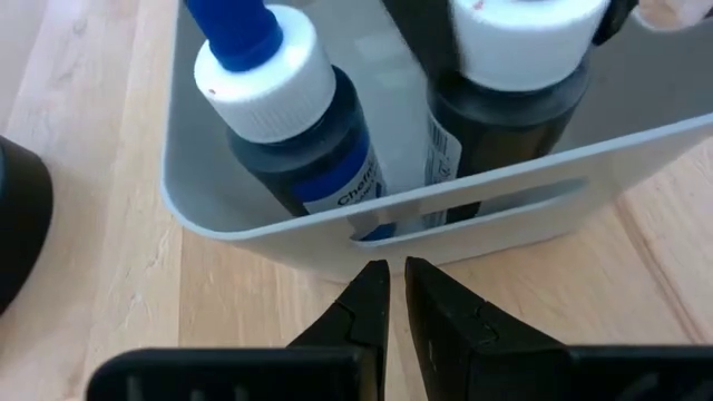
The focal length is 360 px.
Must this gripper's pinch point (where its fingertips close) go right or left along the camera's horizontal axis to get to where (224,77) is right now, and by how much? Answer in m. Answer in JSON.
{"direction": "left", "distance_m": 0.038}

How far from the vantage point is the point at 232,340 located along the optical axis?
152mm

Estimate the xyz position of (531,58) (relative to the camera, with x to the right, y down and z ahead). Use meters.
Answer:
(0.031, -0.027, 0.065)

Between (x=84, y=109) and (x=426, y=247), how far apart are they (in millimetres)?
254

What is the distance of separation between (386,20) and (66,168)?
0.703ft

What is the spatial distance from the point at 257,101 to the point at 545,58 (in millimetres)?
55

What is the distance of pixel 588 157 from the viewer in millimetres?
78

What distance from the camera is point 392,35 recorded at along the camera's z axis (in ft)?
0.663

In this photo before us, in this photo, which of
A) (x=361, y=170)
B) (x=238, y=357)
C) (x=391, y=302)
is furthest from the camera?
(x=391, y=302)

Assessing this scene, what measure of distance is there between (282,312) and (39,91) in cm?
26.4

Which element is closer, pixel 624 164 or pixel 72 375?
pixel 624 164

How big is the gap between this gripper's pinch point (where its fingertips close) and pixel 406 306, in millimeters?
39

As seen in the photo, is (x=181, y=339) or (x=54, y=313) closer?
(x=181, y=339)

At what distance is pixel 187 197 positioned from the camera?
0.100 metres

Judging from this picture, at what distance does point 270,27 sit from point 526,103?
0.055 metres

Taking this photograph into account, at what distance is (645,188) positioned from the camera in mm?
139

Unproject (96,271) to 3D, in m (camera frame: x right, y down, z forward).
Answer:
(-0.135, 0.034, 0.183)

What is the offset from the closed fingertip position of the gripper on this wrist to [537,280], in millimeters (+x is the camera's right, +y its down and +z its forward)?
(57, 9, 25)

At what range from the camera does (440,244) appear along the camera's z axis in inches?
4.68

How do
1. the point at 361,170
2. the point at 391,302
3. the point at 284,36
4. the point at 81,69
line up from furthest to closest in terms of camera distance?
the point at 81,69, the point at 391,302, the point at 361,170, the point at 284,36

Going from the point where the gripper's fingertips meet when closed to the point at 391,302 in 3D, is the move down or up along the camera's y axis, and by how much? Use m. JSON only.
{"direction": "down", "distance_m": 0.020}

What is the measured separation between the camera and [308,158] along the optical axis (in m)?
0.084

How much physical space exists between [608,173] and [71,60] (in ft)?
1.144

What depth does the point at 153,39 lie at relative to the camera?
0.258 meters

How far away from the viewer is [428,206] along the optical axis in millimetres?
88

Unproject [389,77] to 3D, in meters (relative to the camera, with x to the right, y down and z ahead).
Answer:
(0.016, -0.067, 0.190)

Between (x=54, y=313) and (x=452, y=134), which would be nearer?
(x=452, y=134)
